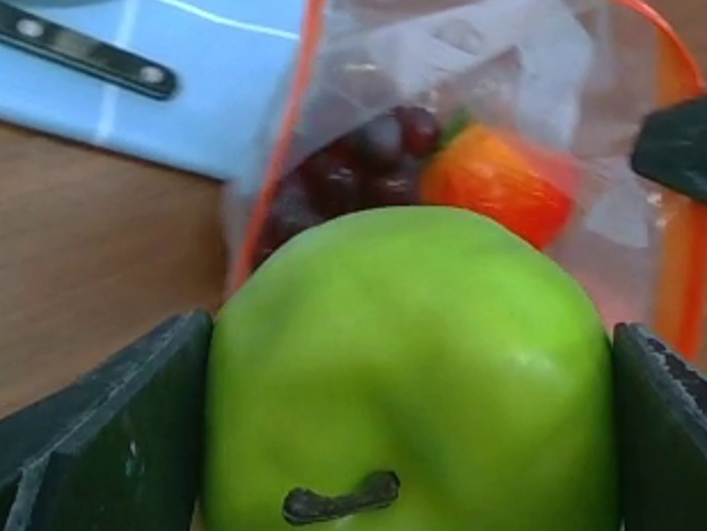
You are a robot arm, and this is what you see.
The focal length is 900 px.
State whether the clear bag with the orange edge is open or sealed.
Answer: Open
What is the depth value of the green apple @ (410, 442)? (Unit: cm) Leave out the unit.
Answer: 12.7
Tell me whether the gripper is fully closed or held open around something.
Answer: Held open around an object
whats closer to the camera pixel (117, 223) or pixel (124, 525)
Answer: pixel (124, 525)
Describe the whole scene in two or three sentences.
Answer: A gripper with dark fingers holds a shiny green apple with a dark stem close to the camera. Behind it is a clear bag with orange edges, containing what look like dark red grapes and a red-orange strawberry-like item. A light blue surface with a black riveted handle on it lies at the upper left, over a brown wood-look surface.
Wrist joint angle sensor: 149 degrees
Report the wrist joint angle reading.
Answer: 149 degrees
